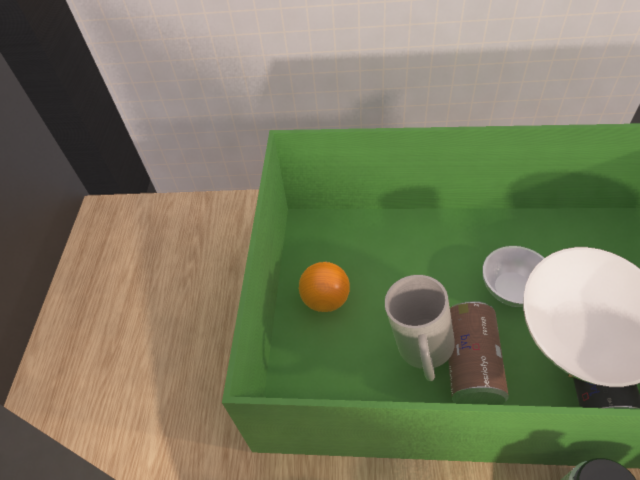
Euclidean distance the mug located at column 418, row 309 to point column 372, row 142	24.9 centimetres
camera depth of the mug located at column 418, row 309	67.7 centimetres
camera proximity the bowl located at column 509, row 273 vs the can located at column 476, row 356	the can
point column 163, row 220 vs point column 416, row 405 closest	point column 416, row 405
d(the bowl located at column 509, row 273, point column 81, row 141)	118.2 centimetres
